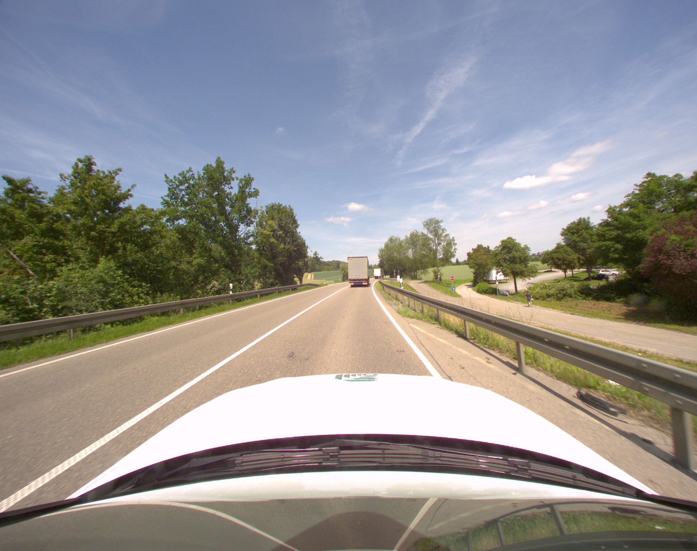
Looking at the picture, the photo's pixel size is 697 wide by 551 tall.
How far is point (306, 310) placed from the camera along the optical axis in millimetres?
12090

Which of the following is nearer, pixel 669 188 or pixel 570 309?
pixel 570 309

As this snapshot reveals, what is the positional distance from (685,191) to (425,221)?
3791 centimetres

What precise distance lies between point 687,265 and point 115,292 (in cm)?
3142

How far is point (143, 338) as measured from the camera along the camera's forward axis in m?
7.18

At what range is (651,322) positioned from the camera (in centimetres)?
1886

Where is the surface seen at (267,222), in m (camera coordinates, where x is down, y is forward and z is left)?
(-6.23, 31.39, 9.60)

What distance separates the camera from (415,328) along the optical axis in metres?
7.36

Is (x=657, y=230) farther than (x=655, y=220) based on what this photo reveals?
No

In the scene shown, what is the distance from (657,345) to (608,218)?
21397 millimetres

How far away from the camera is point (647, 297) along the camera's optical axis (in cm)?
2501

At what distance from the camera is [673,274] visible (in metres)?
17.7

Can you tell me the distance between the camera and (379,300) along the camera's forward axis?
1579cm

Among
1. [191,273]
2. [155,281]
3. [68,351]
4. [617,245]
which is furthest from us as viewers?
[617,245]

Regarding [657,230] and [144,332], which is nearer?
[144,332]

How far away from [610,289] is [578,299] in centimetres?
323

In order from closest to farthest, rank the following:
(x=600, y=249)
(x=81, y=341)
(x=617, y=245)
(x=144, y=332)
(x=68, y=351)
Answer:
1. (x=68, y=351)
2. (x=81, y=341)
3. (x=144, y=332)
4. (x=617, y=245)
5. (x=600, y=249)

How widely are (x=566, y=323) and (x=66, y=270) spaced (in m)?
29.9

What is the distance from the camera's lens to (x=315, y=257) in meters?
63.9

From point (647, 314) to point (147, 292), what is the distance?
35.6 meters

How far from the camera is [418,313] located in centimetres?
1004

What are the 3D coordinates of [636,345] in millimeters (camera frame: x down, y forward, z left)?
(3841, 14344, -15969)

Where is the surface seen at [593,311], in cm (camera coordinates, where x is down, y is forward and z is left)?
(328, 2380, -2254)
